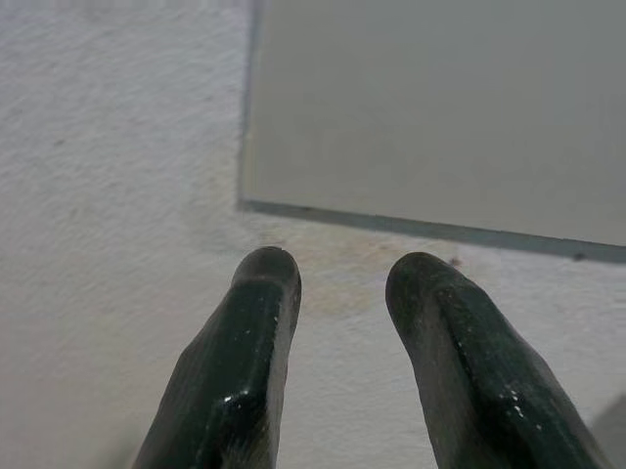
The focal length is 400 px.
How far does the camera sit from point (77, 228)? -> about 14.7 cm
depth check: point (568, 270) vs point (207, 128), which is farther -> point (568, 270)
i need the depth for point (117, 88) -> about 12.4 cm
